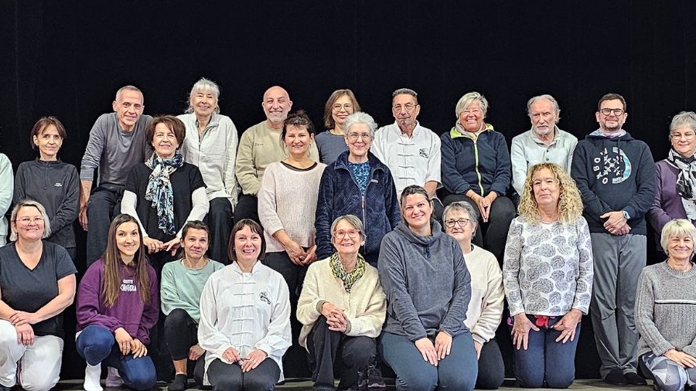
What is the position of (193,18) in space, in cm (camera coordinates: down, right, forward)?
(-110, -96, 743)

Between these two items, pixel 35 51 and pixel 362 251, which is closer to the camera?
pixel 362 251

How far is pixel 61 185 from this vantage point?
19.1 feet

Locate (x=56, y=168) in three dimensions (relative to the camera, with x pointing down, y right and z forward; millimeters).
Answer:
(-132, -1416, 5850)

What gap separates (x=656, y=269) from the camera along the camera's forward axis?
5.39m

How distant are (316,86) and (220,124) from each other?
5.40 feet

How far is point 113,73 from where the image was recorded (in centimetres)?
737

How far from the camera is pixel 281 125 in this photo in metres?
5.97

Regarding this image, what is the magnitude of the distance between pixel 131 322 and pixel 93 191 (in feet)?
2.61

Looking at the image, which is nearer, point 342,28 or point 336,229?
point 336,229

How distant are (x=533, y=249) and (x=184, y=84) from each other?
2847mm

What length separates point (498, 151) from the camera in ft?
19.3

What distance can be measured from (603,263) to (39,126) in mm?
2843

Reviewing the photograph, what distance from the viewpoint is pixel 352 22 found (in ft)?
24.6

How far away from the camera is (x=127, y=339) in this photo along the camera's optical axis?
17.7ft

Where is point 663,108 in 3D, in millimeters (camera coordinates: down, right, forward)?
(-555, 2011, 7395)

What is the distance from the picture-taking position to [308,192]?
5.71 metres

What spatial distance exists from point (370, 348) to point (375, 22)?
2.86 meters

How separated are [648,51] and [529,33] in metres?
0.77

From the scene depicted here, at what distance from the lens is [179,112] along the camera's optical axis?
7.48 meters

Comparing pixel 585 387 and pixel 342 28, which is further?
pixel 342 28
